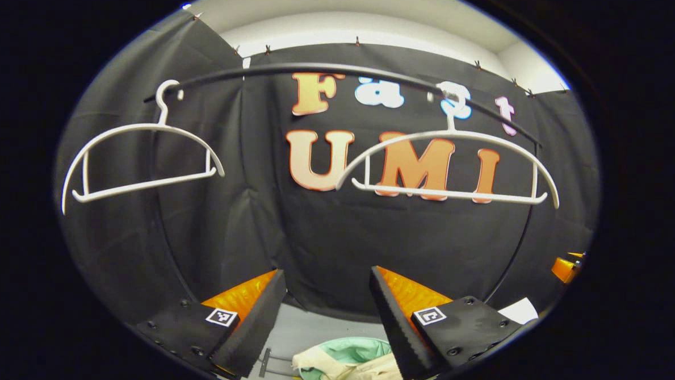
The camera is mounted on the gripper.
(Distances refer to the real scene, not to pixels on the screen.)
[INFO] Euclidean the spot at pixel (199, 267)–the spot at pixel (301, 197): 627 millimeters
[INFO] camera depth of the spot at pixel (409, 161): 735 millimeters
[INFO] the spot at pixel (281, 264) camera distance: 990 millimeters
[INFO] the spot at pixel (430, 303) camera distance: 81 millimeters
